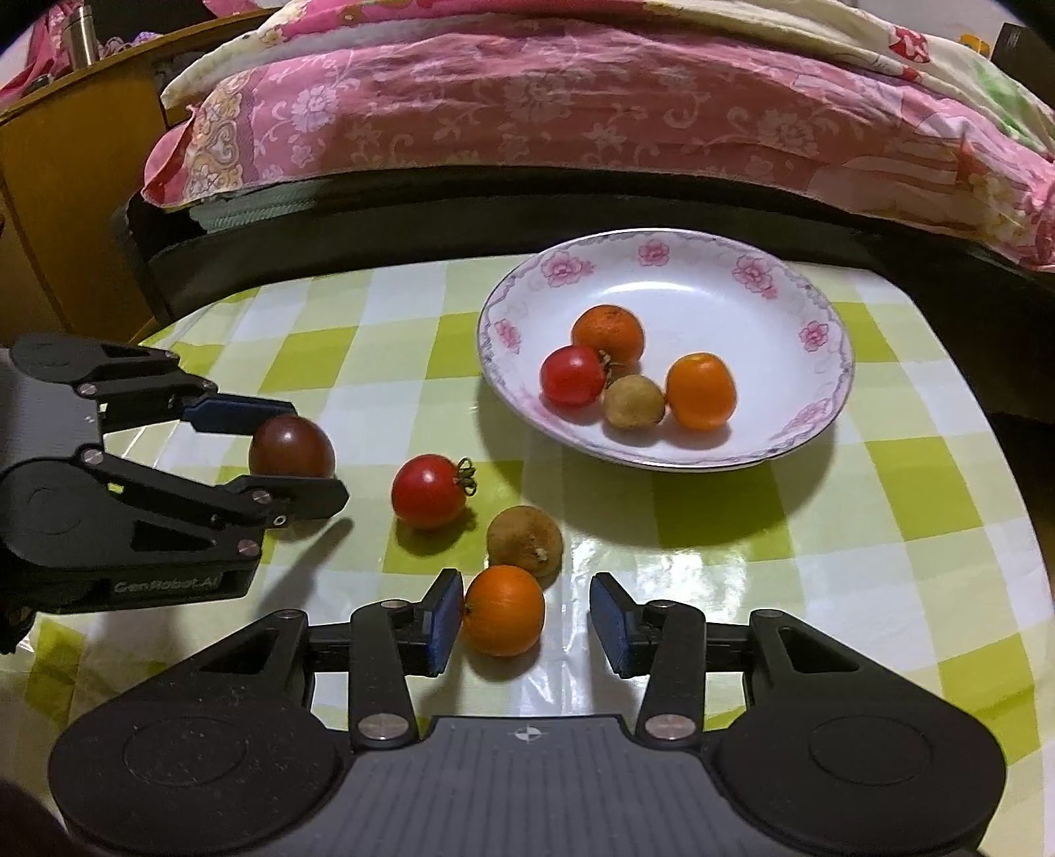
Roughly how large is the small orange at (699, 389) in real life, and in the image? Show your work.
Physical size ≈ 3.3 cm
Edges: (688, 354), (713, 428)
Apparent size = √((713 − 688)² + (428 − 354)²) = 78 px
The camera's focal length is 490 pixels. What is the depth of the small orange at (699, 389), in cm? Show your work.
Depth = focal length × physical size / apparent size = 490 × 3.3 / 78 = 20.7 cm
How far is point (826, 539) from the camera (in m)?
0.177
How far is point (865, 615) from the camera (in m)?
0.153
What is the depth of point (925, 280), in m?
0.271
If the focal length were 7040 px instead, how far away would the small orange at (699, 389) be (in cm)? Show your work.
Depth = focal length × physical size / apparent size = 7040 × 3.3 / 78 = 297.8 cm
